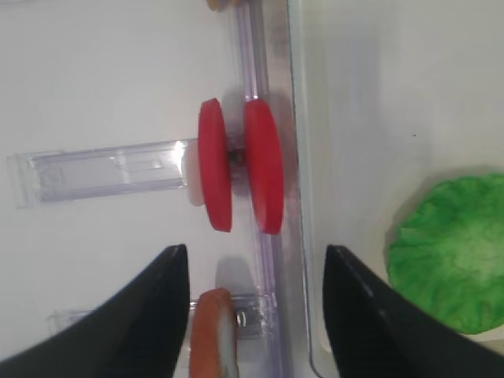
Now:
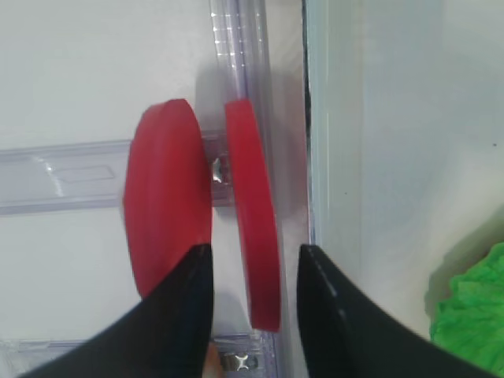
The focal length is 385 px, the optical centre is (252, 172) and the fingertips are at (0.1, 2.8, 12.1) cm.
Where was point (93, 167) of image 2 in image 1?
[149, 160]
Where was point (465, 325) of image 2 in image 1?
[410, 264]
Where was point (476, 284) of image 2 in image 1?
[413, 230]
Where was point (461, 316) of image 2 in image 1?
[406, 256]
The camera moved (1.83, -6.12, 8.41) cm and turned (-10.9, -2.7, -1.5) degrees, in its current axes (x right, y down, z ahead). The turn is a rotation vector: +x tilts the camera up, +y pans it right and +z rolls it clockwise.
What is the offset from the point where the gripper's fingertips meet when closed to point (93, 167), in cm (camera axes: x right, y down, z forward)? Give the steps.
In image 1: (149, 160)
Lens distortion: small
With the camera's turn undone = (149, 160) rotated by (10.9, 2.7, 1.5) degrees = (167, 83)
Parallax in y = 83 - 167 = -84 px
Pixels from centre = 83 - 172 = -89 px
Depth = (focal length · move down - pixels from centre · move ahead) / parallax = (385 · (-6.12) - (-89) · 8.41) / (-84) = (-2356.2 - (-748.49)) / (-84) = -1607.71 / (-84) = 19.1 cm
Right of the camera = (x - centre x) · depth / focal length = (93 - 252) · 19.1 / 385 = -7.9 cm
Down from the camera = (y - centre y) · depth / focal length = (167 - 172) · 19.1 / 385 = -0.2 cm
Offset = (right, down, depth) - fingertips = (-7.9, -0.2, 19.1) - (0.1, 2.8, 12.1) = (-8.0, -3.0, 7.0) cm
Between the fingers? no
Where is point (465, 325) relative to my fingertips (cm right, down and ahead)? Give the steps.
In image 1: (410, 264)
Lens distortion: small
With the camera's turn undone = (410, 264) rotated by (10.9, 2.7, 1.5) degrees = (425, 194)
Parallax in y = 194 - 325 = -131 px
Pixels from centre = 194 - 172 = 22 px
Depth = (focal length · move down - pixels from centre · move ahead) / parallax = (385 · (-6.12) - 22 · 8.41) / (-131) = (-2356.2 - 185.02) / (-131) = -2541.22 / (-131) = 19.4 cm
Right of the camera = (x - centre x) · depth / focal length = (465 - 252) · 19.4 / 385 = 10.7 cm
Down from the camera = (y - centre y) · depth / focal length = (325 - 172) · 19.4 / 385 = 7.7 cm
Offset = (right, down, depth) - fingertips = (10.7, 7.7, 19.4) - (0.1, 2.8, 12.1) = (10.6, 4.9, 7.3) cm
Between the fingers? no
